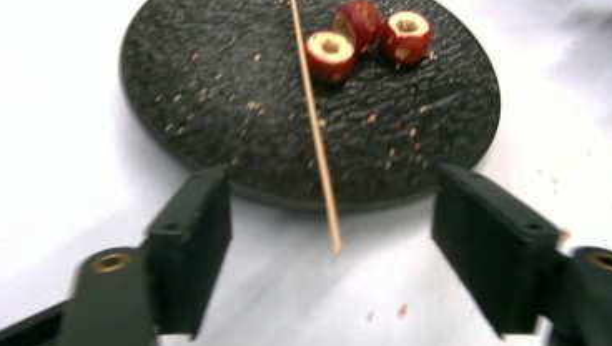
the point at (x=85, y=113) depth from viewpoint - 18 centimetres
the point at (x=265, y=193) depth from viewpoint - 14 centimetres
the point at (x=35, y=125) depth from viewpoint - 18 centimetres
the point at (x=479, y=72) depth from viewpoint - 21 centimetres
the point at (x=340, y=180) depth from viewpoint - 16 centimetres
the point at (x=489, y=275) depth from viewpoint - 8 centimetres
